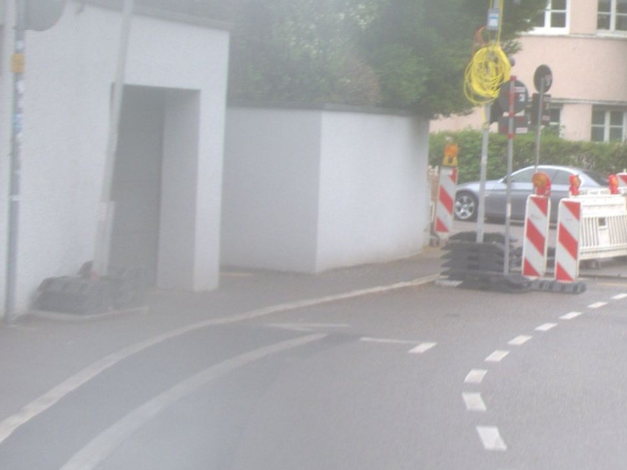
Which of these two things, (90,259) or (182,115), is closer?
(90,259)

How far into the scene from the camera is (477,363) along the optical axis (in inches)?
702

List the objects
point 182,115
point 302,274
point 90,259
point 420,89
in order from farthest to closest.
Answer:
point 420,89 → point 302,274 → point 182,115 → point 90,259

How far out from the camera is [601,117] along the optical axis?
55177mm

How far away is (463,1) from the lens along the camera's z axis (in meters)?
32.1

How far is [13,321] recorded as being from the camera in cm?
1856

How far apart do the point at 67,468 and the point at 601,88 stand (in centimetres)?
4526

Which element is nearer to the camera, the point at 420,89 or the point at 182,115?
the point at 182,115

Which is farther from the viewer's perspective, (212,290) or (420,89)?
(420,89)

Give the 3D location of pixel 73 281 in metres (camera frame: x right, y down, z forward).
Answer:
(-2.02, 0.39, 19.48)

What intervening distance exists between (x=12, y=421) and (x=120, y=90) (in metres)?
8.59

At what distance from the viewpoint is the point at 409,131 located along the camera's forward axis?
1233 inches

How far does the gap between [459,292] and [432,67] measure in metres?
5.08

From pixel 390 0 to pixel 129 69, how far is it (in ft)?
27.4

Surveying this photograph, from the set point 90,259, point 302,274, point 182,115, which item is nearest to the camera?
point 90,259

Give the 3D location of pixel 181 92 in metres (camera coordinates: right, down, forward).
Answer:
(-1.37, -1.47, 23.96)

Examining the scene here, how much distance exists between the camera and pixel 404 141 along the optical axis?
31.1 m

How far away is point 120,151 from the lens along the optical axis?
21.2 meters

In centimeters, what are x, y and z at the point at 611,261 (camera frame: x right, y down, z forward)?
(427, 38, 3279)

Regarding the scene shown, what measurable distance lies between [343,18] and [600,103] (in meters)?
27.3

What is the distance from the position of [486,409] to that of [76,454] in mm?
3825

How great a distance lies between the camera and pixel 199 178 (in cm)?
2397

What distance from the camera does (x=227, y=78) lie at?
2404 cm
